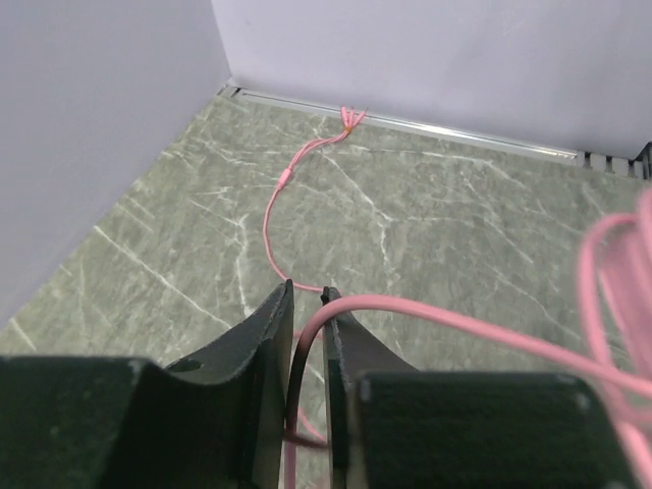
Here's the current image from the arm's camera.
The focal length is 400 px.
**Question:** What's the z-distance of the spot at column 352, row 215 from the camera?
**Answer:** The camera is 53.8 cm from the spot at column 352, row 215.

**Question:** Give me the direct distance from the spot at column 115, row 228 to the spot at column 401, row 92.
**Answer:** Just about 49.4 cm.

**Question:** Give me the range from the camera to the spot at column 115, row 228.
**Answer:** About 55.0 cm.

**Question:** I need the actual distance from the spot at column 352, row 215 to the spot at column 631, row 114, not the on-screen one.
**Answer:** I'd say 42.7 cm.

**Question:** Of the spot at column 288, row 264 and the spot at column 401, row 92, which one is farther from the camera?
**Answer:** The spot at column 401, row 92 sits farther back.

**Question:** Find the distance between the spot at column 343, row 212 and the spot at column 411, row 160.
**Answer:** Somewhere around 14.1 cm.

